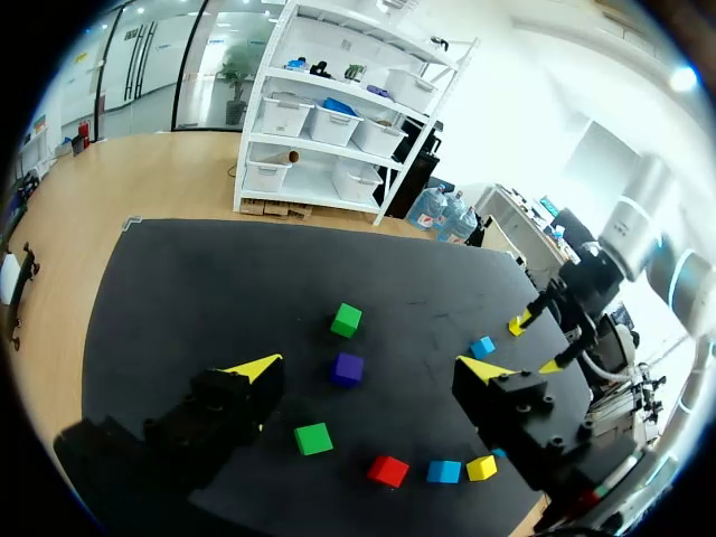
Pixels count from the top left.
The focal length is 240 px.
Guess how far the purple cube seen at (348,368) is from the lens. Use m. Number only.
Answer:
0.25
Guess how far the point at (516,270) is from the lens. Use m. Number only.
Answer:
0.77
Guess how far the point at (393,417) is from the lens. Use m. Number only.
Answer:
0.26
